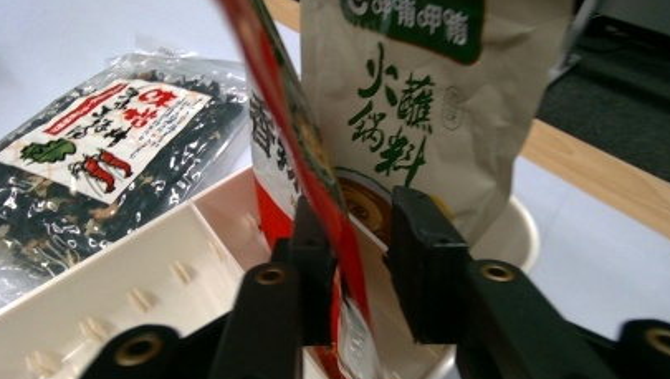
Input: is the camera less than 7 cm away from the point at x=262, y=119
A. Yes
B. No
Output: B. No
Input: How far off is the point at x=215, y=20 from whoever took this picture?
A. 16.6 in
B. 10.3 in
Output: A. 16.6 in
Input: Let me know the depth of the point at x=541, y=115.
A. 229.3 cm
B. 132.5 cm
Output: B. 132.5 cm
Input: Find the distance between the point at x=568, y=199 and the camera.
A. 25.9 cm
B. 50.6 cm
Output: A. 25.9 cm
